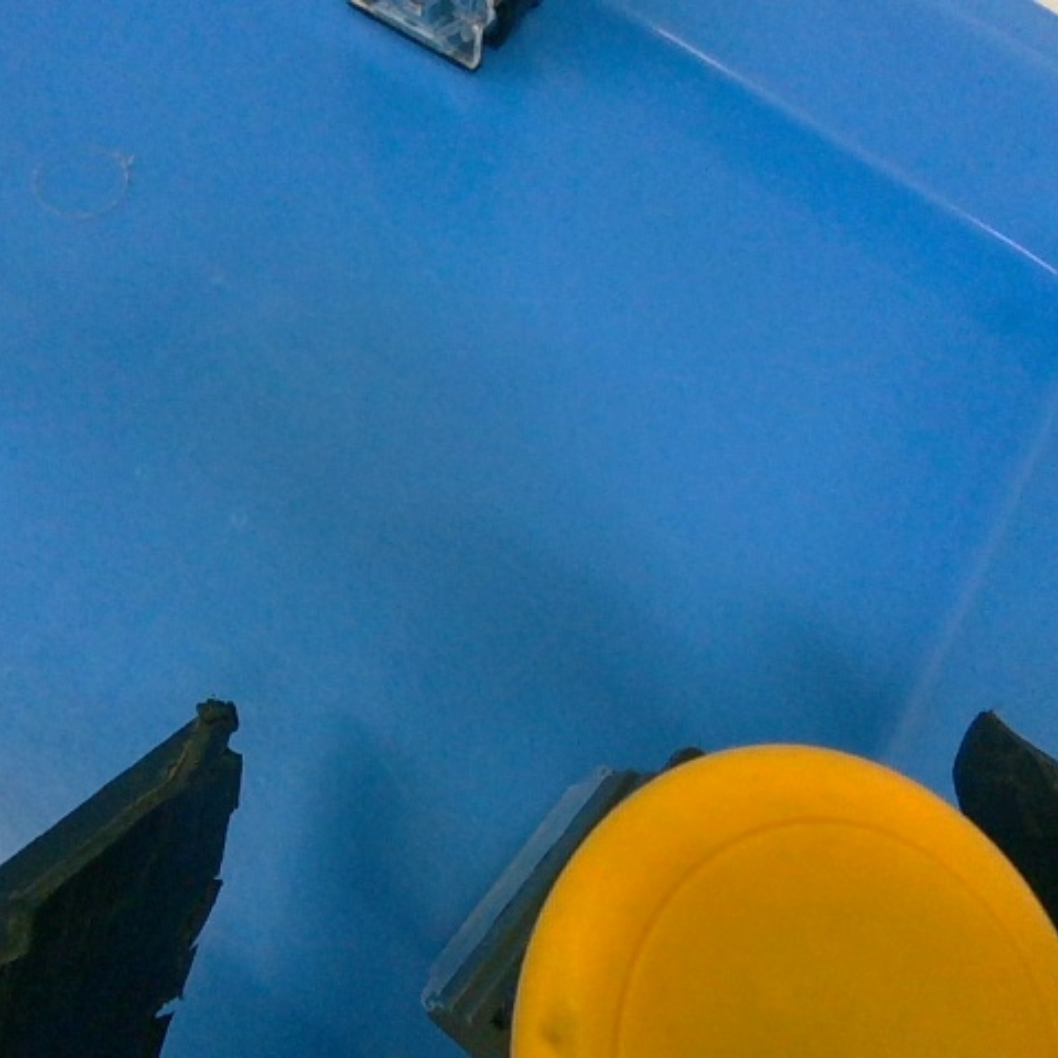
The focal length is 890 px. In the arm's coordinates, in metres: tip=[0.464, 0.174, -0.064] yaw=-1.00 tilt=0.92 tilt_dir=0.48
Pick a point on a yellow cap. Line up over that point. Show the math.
Yellow cap: pixel (812, 922)
Spot straight below the gripper: (552, 785)
Gap right in the picture: about 0.008 m
Gap up in the picture: about -0.018 m
Picture right, in the arm's axes = (cos(yaw), sin(yaw)) = (cos(-1.00), sin(-1.00)) = (0.540, -0.841)
Picture up, in the arm's axes = (-sin(yaw), cos(yaw)) = (0.841, 0.540)
Move = gap right * picture right + gap up * picture up = 0.008 * (0.540, -0.841) + (-0.018) * (0.841, 0.540) = (-0.011, -0.016) m
Target = tip + move = (0.464, 0.174) + (-0.011, -0.016) = (0.453, 0.158) m
Length of the move = sqrt((-0.011)^2 + (-0.016)^2) = 0.019 m
Lined up already (within 0.02 m)? 0.019 < 0.02, so yes
